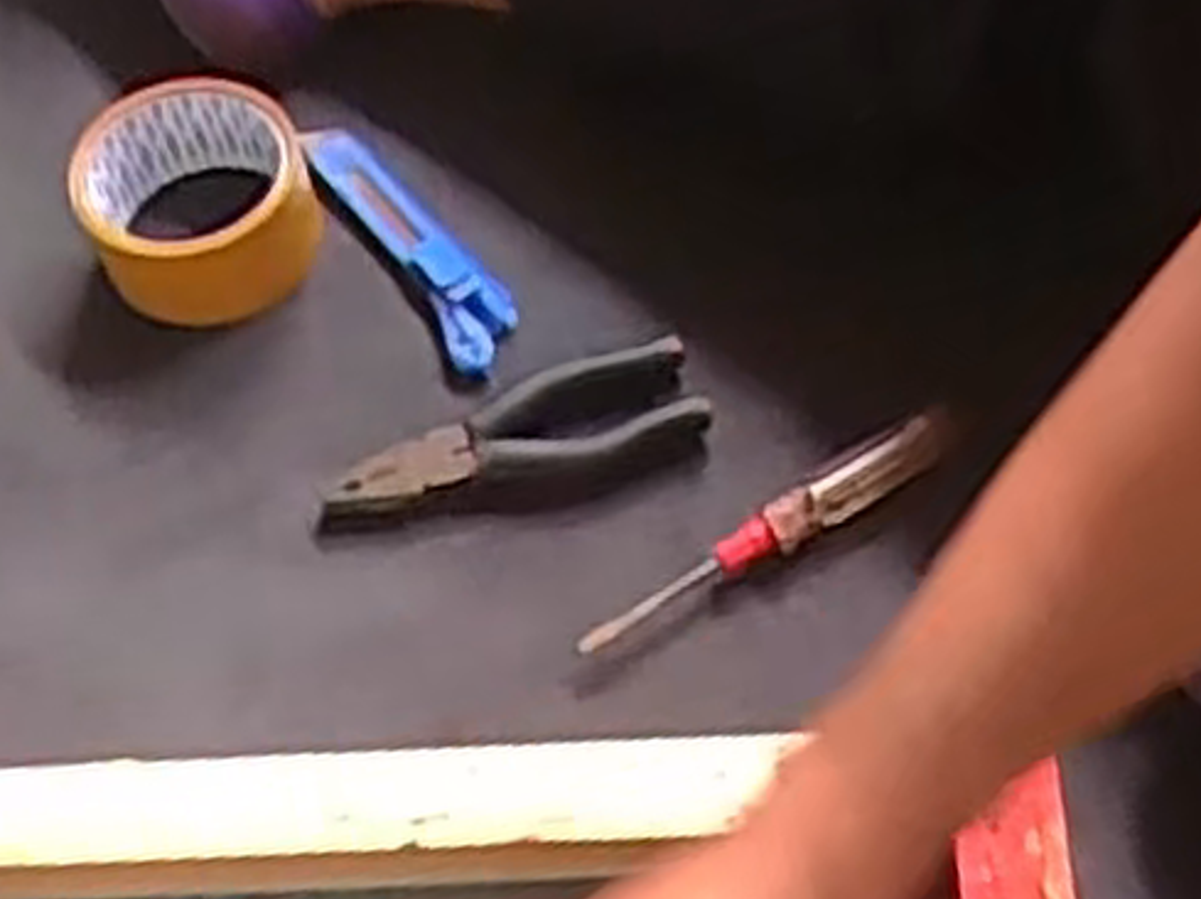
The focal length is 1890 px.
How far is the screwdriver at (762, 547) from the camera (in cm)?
69.9
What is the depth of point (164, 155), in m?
0.733
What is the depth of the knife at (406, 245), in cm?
79.0
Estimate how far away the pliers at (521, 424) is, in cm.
72.2
